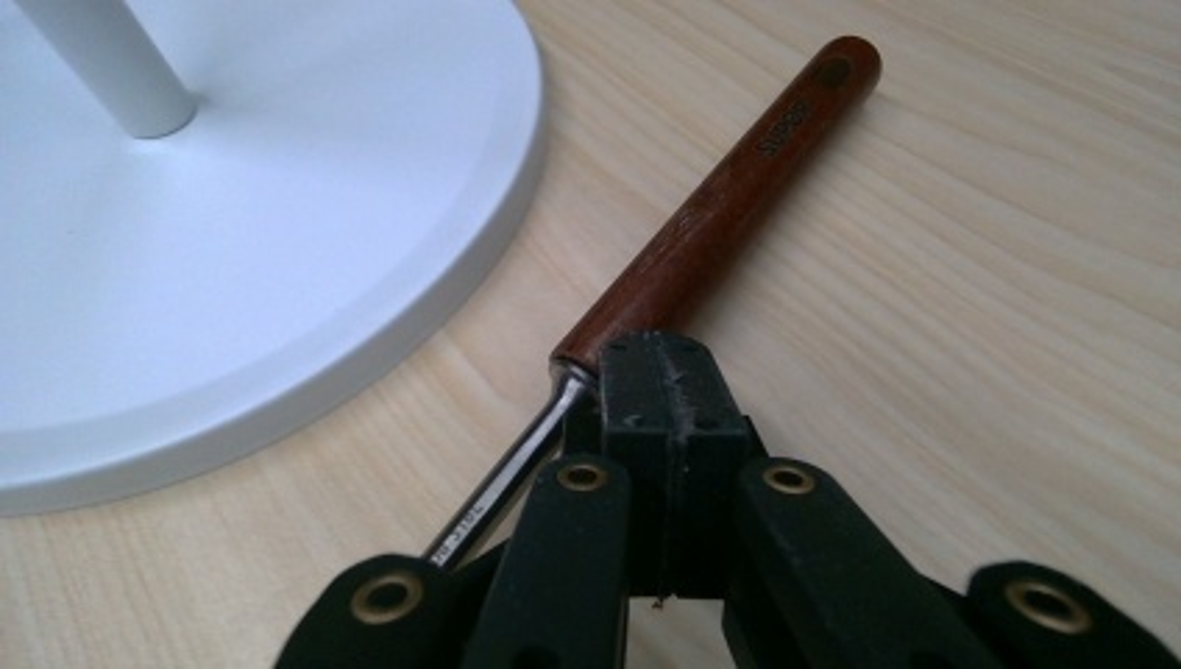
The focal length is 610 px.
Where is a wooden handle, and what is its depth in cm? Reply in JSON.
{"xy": [650, 299], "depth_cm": 10.8}
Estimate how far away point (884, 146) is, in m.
0.159
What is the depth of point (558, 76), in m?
0.182
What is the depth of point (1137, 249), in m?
0.138
